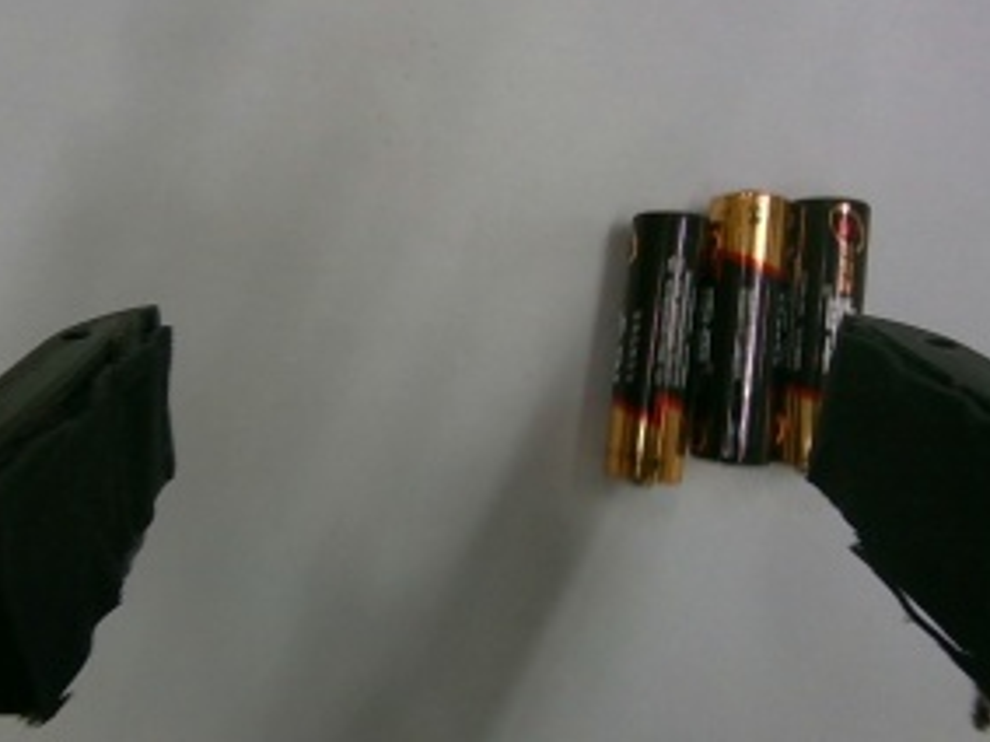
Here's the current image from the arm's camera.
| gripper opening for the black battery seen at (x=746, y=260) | 0.014 meters |
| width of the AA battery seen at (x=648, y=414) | 0.012 meters |
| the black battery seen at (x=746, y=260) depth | 0.134 meters |
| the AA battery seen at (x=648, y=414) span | 0.049 meters |
